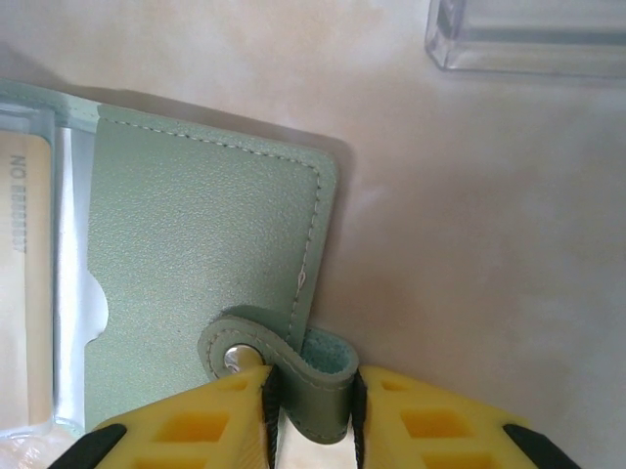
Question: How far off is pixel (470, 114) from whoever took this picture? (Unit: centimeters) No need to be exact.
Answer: 7

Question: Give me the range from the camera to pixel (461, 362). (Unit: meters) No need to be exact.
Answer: 0.08

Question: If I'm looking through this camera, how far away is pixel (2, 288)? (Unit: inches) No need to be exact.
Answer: 4

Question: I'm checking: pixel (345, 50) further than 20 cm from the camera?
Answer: No

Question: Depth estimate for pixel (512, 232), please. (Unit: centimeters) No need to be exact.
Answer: 8

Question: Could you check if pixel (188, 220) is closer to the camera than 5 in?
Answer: Yes

